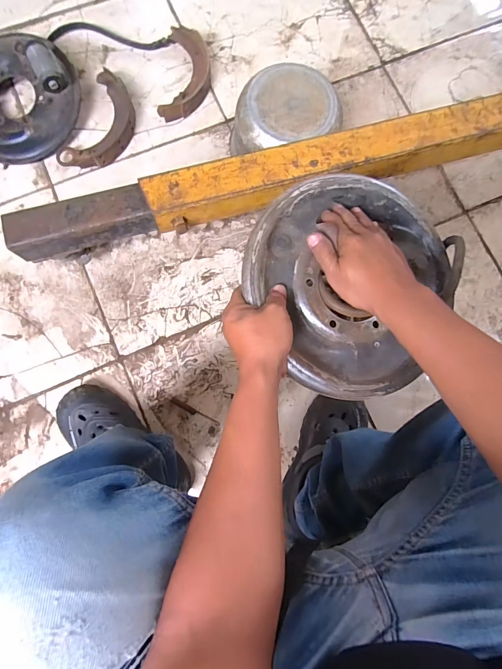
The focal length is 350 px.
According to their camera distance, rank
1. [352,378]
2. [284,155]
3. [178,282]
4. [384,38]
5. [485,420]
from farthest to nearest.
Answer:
[384,38], [178,282], [284,155], [352,378], [485,420]

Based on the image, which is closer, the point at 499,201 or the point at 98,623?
the point at 98,623

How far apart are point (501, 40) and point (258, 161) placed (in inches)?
28.69

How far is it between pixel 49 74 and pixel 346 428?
0.88 metres

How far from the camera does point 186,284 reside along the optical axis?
2.391 ft

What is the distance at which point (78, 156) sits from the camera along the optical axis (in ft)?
2.38

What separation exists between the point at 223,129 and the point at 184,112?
90 mm

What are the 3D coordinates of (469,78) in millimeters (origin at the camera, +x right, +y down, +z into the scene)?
(507, -592, 821)

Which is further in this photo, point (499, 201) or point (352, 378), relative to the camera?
point (499, 201)

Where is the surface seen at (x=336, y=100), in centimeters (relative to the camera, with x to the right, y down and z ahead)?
(15.9, -43.9, 66.4)

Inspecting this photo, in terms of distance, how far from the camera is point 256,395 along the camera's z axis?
1.068ft

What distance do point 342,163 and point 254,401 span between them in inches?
18.62

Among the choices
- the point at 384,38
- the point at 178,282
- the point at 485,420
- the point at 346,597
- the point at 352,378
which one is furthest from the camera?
the point at 384,38

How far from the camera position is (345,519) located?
0.50 meters

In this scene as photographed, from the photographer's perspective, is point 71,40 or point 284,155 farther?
point 71,40

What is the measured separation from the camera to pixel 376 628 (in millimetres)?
317

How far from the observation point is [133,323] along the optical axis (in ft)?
2.34

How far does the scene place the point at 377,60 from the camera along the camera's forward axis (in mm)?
817

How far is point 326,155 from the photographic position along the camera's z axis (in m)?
0.60

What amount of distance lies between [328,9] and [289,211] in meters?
0.75

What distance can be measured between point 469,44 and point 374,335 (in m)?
0.86

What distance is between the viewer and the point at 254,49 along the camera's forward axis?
2.649 feet

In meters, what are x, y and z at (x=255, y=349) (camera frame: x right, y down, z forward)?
(0.004, 0.015, 0.354)
